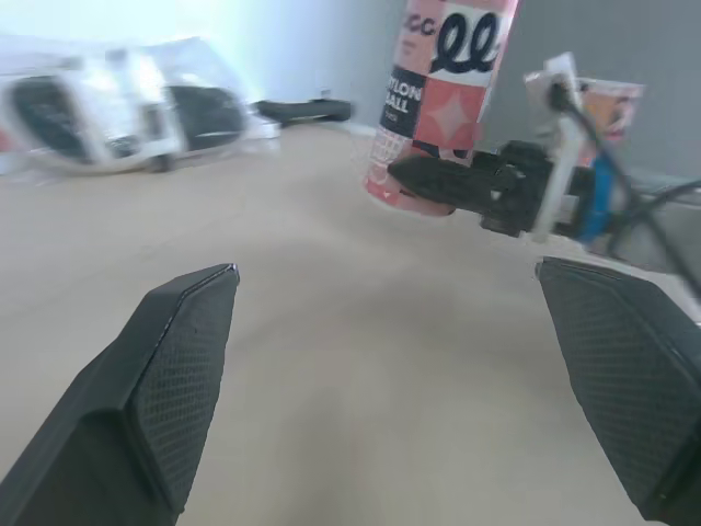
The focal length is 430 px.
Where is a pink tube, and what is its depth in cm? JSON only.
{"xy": [451, 46], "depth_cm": 28.1}
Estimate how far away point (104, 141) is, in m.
0.44
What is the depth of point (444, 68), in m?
0.29
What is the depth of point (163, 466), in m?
0.06
